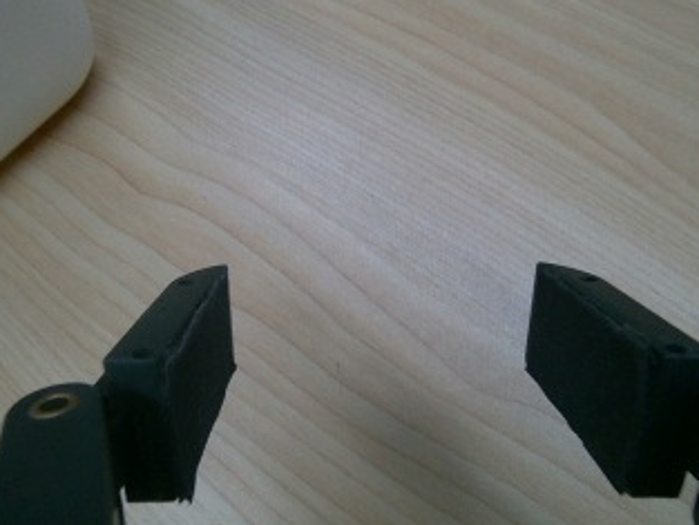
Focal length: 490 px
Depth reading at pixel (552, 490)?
5.2 inches.
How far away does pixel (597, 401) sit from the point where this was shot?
3.1 inches.
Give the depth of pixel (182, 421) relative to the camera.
2.7 inches.
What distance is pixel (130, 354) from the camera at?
2.6 inches.
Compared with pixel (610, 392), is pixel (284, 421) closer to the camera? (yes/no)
No.
